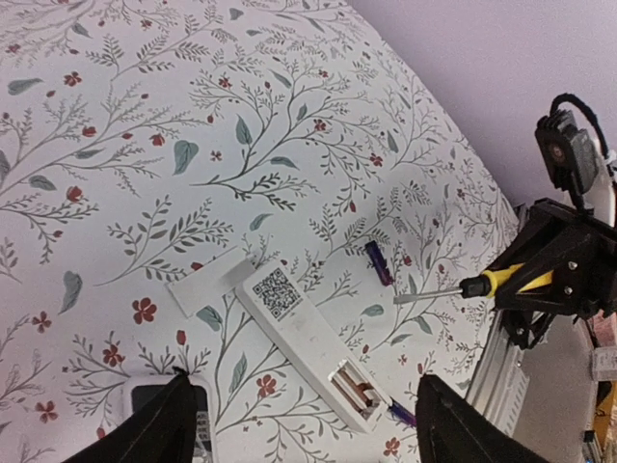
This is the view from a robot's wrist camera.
1. How much distance separates the camera from the upturned remote at pixel <304, 338>? In metres, please.
About 0.21 m.
2. Please report the distance between the lens and the flat white panel at pixel <202, 283>. In metres, please.
About 0.21 m.
3. 0.73 m — is pixel <482, 59> closer than that to the camera? Write 1 for yes and 0 for no.
1
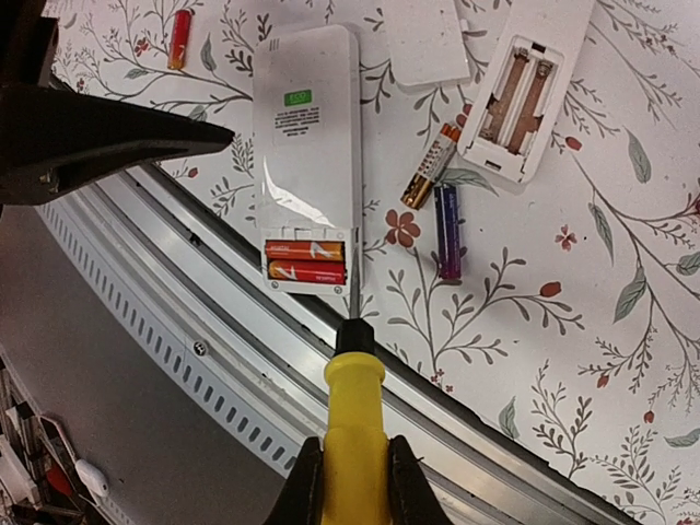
4. How much distance separates the camera from the gold battery at pixel <429, 166>? In metres, please.
About 0.16 m.
5. Please report the distance between the lens and the white remote control at pixel <303, 131>. In metres, please.
About 0.17 m.
6. 0.36 m — is pixel <161, 20> closer than that to the camera? Write 1 for yes and 0 for no.
1
